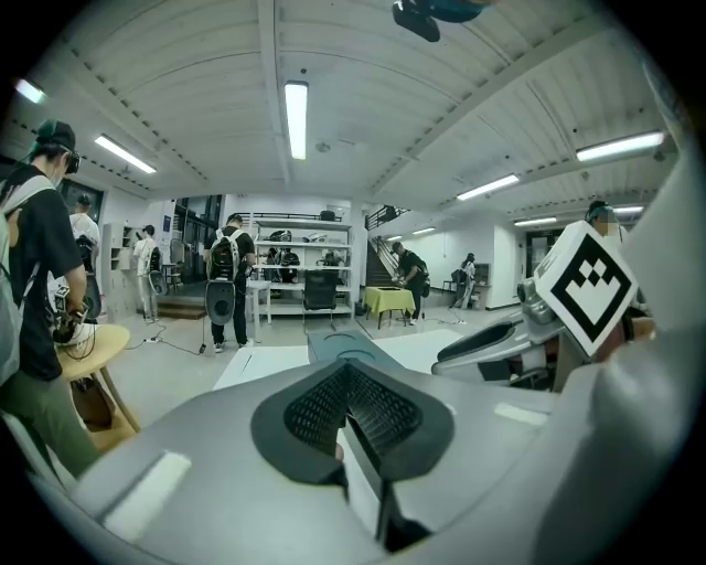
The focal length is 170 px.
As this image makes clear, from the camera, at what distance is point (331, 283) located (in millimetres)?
2527

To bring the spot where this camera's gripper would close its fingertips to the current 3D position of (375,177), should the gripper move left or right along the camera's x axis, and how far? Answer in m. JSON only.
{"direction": "right", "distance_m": 0.548}

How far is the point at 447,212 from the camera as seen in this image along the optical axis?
4.282 metres

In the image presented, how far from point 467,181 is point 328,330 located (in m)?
3.931

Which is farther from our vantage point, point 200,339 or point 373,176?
point 373,176

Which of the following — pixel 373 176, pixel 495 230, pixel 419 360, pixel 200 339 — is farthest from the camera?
pixel 495 230

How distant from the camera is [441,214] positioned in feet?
14.475

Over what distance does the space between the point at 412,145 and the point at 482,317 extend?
156.46 inches

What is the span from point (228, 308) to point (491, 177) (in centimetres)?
472.4

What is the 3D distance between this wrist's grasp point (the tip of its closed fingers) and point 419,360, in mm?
434

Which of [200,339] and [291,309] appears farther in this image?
[291,309]

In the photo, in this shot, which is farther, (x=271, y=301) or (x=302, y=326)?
(x=271, y=301)

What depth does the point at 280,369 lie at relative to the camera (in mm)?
376

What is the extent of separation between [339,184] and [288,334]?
10.902 feet

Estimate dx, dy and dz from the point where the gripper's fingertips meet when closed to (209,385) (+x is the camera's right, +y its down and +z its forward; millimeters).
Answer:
(-1295, 931, 989)

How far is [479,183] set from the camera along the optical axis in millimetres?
2681

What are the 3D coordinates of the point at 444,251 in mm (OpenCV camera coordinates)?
(3286, -971, 5244)

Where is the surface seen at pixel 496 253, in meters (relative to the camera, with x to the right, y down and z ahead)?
(4.175, -0.730, 3.747)

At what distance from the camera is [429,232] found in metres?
5.741

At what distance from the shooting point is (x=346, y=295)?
3.787 meters

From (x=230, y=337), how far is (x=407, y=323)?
308.0 cm

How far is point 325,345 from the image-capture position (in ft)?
1.240

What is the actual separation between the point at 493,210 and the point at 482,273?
1.848 metres

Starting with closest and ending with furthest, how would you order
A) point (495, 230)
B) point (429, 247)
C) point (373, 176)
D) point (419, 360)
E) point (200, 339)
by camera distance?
point (419, 360)
point (200, 339)
point (373, 176)
point (495, 230)
point (429, 247)

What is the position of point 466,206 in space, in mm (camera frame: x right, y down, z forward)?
(3298, -2036, 3896)

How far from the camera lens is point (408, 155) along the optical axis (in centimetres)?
220.1

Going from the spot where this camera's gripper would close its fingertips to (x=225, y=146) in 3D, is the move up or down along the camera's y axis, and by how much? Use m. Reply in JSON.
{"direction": "up", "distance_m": 2.167}
